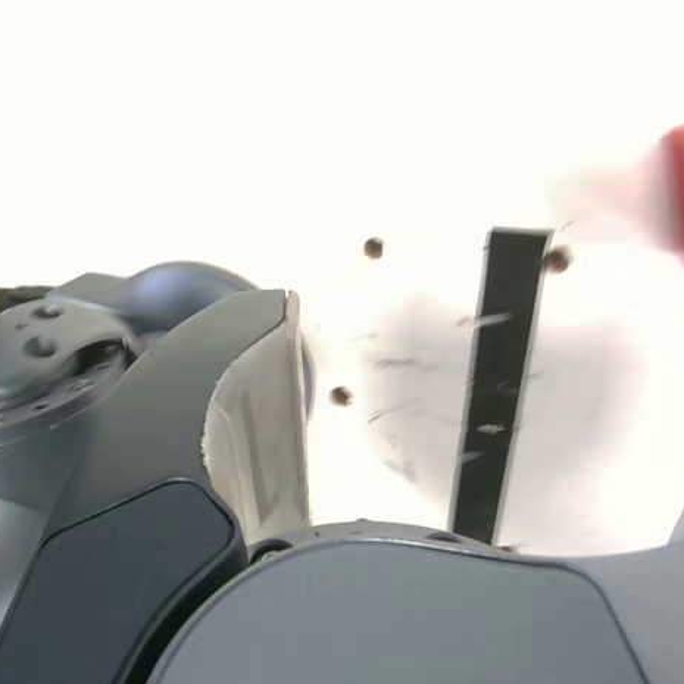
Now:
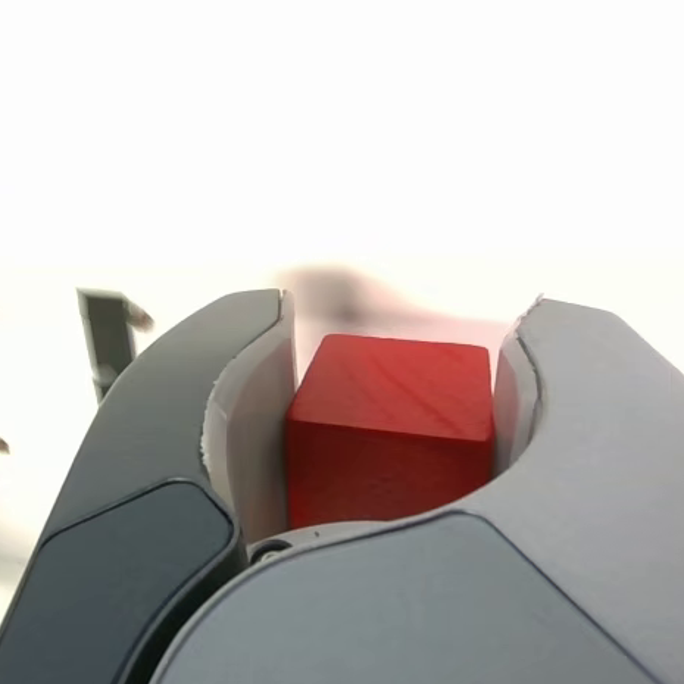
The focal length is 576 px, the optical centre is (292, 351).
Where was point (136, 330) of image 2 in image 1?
[549, 270]
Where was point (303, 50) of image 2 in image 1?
out of view
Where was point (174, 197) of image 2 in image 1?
[642, 122]
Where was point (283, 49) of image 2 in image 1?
out of view
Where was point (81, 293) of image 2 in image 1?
[493, 232]
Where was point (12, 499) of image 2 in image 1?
[337, 455]
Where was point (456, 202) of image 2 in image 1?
out of view
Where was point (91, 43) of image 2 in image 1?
out of view
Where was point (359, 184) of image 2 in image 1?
out of view
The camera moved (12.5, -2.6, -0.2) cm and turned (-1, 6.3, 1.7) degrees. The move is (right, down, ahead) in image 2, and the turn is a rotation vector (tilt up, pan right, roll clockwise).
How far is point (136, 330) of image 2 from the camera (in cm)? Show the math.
Match in image 1: (549, 270)
Lens distortion: small
Corrected for the turn = (549, 270) rotated by (1, -6.3, -1.7) degrees = (474, 257)
Shift in x = 474 − 136 = 338 px
Pixels from centre = 474 − 292 = 182 px
Depth = (focal length × move right − pixels from centre × move ahead) ÷ shift = (576 × 12.5 − 182 × (-0.2)) ÷ 338 = (7200 − (-36.4)) ÷ 338 = 7236.4 ÷ 338 = 21.4 cm
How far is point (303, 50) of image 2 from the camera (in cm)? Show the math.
Match in image 1: out of view, so can't triangulate
Depth by eye ≈ 16.0 cm
